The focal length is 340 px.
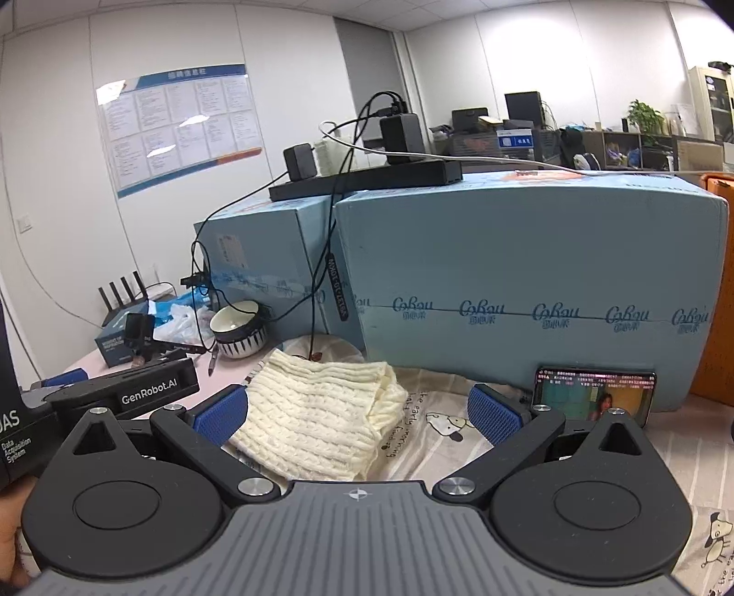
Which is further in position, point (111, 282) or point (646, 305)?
point (111, 282)

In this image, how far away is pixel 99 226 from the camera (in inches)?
60.52

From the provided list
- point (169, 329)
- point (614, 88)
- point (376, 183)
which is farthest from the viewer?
point (614, 88)

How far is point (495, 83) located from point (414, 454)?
3.897m

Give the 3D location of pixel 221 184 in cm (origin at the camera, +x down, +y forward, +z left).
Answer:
(-84.4, 211.8, 94.3)

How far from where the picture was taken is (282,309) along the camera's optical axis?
623 millimetres

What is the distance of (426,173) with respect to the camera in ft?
1.230

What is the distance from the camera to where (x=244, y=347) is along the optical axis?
64.4 cm

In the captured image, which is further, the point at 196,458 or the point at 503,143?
the point at 503,143

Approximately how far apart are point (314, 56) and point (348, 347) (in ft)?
9.825

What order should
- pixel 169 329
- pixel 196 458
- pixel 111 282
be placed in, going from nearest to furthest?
pixel 196 458
pixel 169 329
pixel 111 282

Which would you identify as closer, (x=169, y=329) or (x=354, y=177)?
(x=354, y=177)

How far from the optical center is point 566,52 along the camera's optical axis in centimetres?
224.8

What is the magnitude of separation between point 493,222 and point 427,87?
4034 mm

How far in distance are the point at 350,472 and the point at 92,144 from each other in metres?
2.188

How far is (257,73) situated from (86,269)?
72.69 inches

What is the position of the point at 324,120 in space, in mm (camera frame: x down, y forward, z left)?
(-1632, 2676, 307)

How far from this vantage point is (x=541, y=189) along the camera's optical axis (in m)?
0.281

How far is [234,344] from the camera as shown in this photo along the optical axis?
2.094ft

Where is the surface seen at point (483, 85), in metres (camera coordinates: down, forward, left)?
(-2.431, 3.012, -1.362)

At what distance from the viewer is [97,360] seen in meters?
0.799

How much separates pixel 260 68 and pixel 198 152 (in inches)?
34.87

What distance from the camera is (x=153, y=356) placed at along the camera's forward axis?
0.640 m
